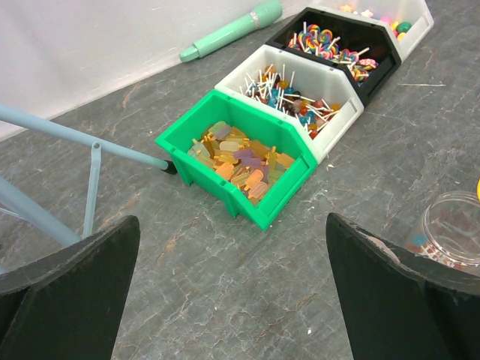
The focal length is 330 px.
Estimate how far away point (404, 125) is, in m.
0.48
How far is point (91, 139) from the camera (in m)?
0.35
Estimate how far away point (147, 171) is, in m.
0.51
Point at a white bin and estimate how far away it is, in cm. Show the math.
Location: (322, 82)
Edges: (247, 58), (347, 129)
Size in the image = √((347 − 247)² + (129 − 58)²) = 123 px
Real size ≈ 18.6 cm
Depth = focal length × real size ÷ size in the image = 330 × 18.6 ÷ 123 = 49.9 cm
